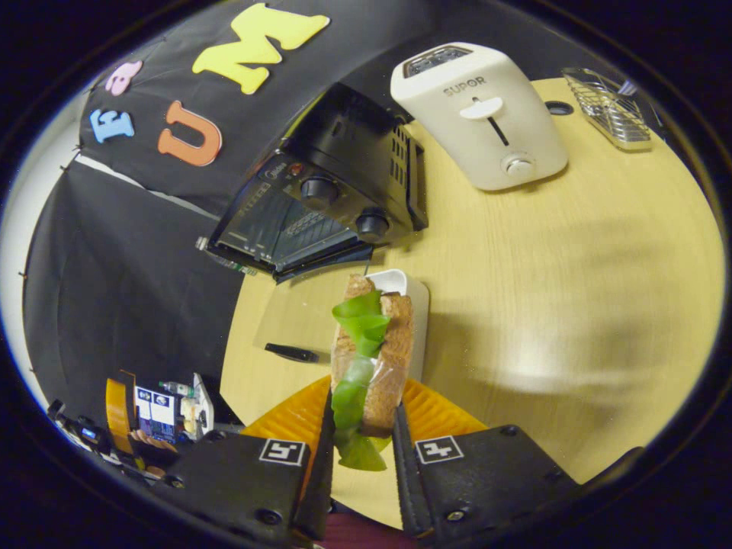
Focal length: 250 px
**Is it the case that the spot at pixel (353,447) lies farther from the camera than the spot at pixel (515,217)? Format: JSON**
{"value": false}

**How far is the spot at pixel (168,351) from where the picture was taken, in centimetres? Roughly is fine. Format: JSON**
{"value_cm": 86}

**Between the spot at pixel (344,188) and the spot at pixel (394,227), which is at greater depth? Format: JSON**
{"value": "spot at pixel (394,227)"}

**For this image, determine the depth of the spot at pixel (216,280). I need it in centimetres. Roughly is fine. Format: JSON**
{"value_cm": 112}

